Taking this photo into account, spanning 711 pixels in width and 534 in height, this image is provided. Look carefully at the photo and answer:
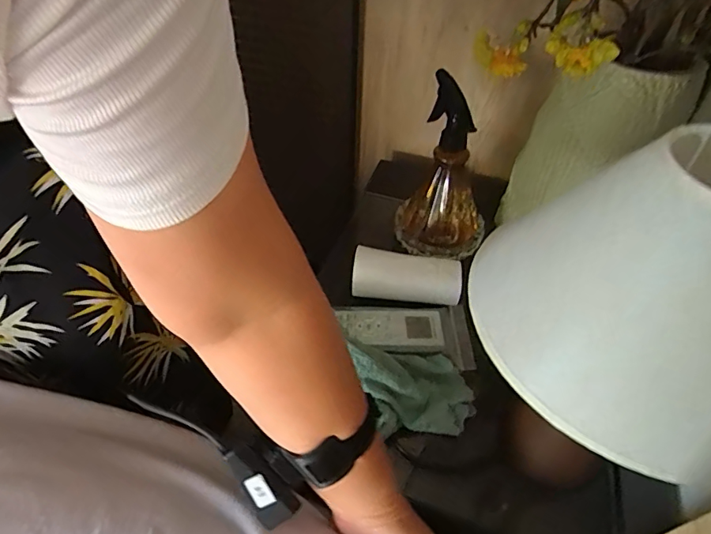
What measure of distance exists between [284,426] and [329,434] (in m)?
0.03

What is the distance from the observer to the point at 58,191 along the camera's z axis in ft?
1.46

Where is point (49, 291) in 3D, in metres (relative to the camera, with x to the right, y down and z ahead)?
(-0.312, 0.025, 0.492)

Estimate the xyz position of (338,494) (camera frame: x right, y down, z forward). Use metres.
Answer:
(-0.013, 0.168, 0.355)

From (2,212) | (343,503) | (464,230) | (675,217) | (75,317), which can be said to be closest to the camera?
(675,217)

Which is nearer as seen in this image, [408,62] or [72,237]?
[72,237]

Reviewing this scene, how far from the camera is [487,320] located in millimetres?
308

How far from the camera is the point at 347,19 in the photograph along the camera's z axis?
671mm

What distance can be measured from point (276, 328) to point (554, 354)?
0.16 meters

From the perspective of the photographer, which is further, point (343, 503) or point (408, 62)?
point (408, 62)

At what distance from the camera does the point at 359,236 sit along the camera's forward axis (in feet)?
3.03

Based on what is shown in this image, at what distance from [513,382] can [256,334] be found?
0.500 feet

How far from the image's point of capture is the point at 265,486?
331 millimetres

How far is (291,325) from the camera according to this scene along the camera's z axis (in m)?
0.28

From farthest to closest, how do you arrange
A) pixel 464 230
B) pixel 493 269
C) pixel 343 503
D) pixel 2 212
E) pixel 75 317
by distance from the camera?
pixel 464 230
pixel 75 317
pixel 2 212
pixel 343 503
pixel 493 269

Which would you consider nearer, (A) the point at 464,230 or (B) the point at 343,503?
(B) the point at 343,503

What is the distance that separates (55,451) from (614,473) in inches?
19.54

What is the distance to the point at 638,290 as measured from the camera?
0.25 m

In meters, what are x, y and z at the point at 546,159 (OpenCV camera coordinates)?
(0.214, -0.121, 0.541)

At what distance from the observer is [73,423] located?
0.46 meters

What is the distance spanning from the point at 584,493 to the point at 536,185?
1.067 ft

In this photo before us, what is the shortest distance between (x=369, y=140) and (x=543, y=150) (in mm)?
355

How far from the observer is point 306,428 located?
1.016 ft
